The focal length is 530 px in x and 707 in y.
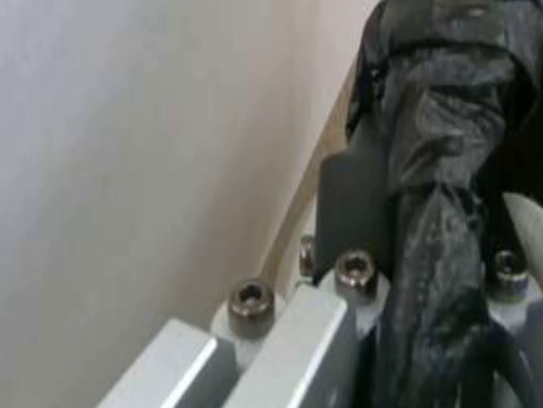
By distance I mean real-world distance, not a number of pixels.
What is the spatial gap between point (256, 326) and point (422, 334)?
29mm

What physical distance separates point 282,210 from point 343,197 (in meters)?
0.382

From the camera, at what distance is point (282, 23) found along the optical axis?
294 mm

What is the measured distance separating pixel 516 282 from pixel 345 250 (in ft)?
0.107

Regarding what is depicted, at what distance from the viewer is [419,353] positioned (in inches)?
3.44

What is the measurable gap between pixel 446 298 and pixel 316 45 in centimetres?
32.4

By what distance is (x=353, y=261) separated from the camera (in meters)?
0.101

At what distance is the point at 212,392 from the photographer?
0.283ft

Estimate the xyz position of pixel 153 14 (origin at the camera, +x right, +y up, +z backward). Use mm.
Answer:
(-37, 46, -172)

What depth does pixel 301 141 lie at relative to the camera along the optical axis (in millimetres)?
471

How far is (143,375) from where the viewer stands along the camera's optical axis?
0.083 metres

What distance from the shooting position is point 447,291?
0.090 meters

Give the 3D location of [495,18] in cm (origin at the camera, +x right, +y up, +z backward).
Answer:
(4.5, 2.8, -9.9)

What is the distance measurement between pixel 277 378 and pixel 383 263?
33 mm

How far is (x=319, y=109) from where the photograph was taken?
49.4 cm

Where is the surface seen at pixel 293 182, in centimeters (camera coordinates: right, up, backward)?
(2.1, 1.6, -49.7)

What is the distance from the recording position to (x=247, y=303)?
0.098 m
